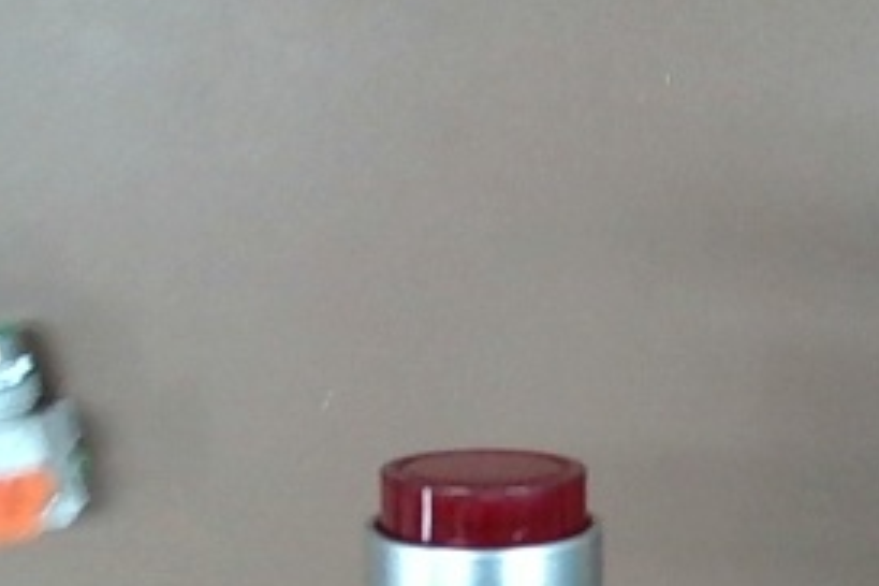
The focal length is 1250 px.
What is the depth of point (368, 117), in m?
0.388
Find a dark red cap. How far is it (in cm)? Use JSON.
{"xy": [474, 497], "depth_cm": 13.9}
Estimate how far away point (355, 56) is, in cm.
38.4
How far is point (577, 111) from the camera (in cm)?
38.9
